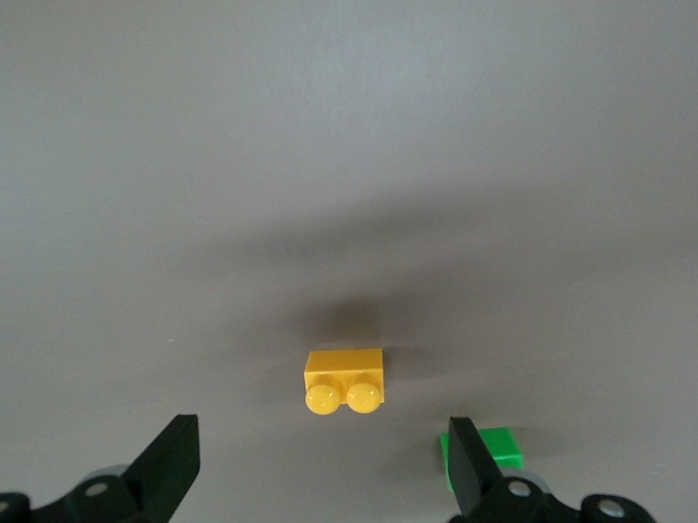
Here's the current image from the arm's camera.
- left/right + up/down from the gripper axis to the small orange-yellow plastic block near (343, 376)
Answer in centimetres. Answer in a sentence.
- It's 0.3 centimetres to the right and 3.5 centimetres down.
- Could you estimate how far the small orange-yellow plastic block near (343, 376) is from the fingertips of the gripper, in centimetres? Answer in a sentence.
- It's 15.9 centimetres.
